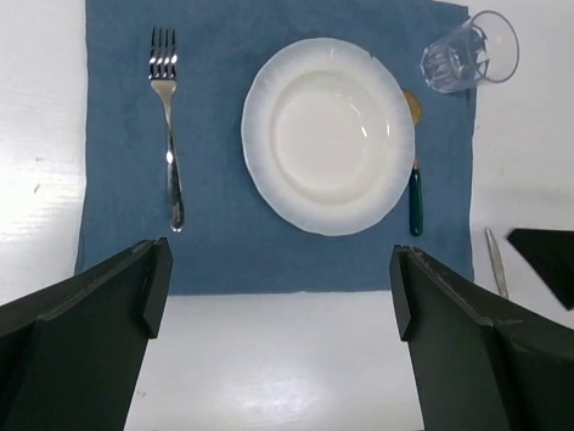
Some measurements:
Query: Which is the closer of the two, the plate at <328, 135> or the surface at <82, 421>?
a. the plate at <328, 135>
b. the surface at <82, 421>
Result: b
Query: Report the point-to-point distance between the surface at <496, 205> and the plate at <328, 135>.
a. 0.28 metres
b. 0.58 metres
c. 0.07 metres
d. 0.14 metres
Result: a
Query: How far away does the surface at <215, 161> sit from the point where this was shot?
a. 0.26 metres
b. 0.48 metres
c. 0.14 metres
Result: b
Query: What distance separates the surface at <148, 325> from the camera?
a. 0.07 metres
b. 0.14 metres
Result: b
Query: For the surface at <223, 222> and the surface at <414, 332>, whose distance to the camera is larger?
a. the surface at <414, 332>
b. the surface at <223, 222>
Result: b
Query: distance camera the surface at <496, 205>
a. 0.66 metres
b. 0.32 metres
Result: a
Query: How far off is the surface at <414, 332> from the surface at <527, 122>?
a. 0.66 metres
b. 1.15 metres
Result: a
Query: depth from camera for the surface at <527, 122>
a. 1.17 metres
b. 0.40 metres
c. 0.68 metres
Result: c
